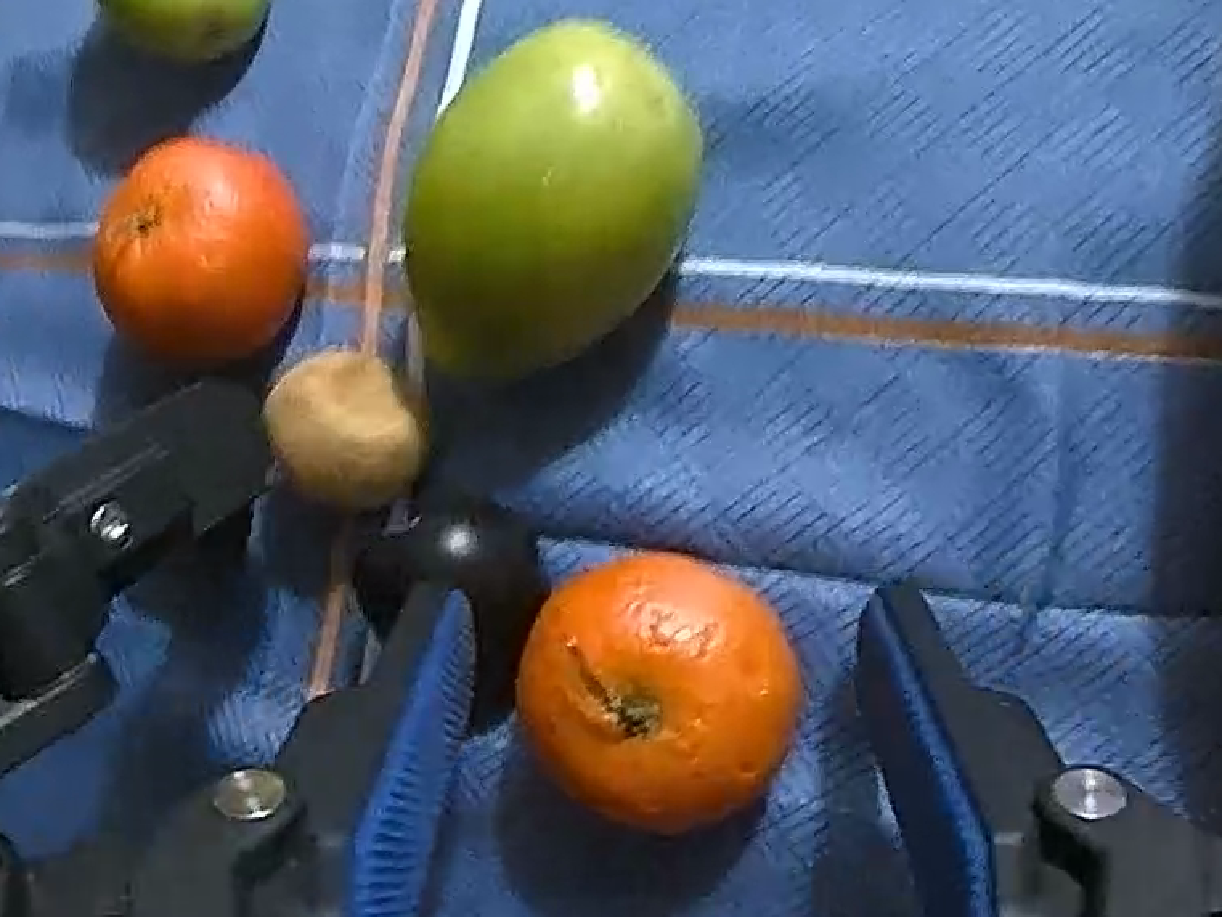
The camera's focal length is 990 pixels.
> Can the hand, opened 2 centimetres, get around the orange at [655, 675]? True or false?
False
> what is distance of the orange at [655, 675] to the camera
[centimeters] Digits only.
11.2
